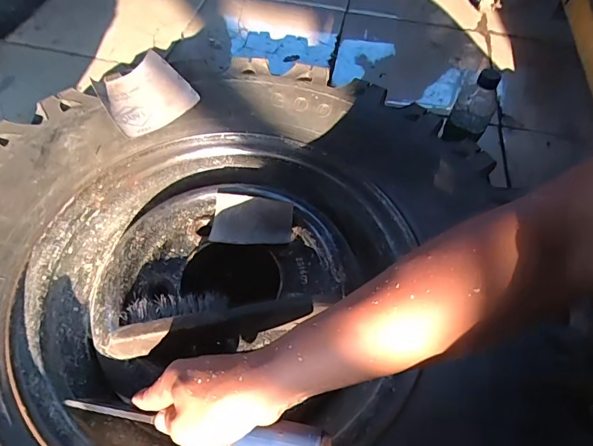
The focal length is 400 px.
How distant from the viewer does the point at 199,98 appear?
56.8 centimetres

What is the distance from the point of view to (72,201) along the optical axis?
0.496 meters

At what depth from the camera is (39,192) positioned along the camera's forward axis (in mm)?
481

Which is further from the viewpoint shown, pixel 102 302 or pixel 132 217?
pixel 132 217

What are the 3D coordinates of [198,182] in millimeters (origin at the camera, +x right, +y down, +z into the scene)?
(-144, -60, 591)

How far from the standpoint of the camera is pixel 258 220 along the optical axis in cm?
51.2

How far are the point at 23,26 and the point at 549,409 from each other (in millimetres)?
1337

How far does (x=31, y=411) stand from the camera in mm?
360

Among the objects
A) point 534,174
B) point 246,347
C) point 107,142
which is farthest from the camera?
point 534,174

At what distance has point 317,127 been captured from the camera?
0.574 metres

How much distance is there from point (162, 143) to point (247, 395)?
0.396 meters

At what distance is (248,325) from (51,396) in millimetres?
192

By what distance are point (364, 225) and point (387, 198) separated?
4.6cm

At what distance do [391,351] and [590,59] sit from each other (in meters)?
1.018

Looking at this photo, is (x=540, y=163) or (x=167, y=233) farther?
(x=540, y=163)

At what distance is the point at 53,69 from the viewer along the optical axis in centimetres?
94.9

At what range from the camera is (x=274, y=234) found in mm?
509

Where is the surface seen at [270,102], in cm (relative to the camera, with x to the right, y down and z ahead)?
(-3.8, -17.6, 58.8)

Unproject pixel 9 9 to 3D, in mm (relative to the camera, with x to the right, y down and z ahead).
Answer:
(-722, -536, 1015)

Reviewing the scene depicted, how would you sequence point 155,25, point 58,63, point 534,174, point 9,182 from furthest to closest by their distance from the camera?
point 155,25, point 58,63, point 534,174, point 9,182

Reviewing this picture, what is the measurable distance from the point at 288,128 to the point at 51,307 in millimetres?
368

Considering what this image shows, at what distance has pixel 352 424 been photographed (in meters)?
0.376

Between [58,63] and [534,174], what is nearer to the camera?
[534,174]
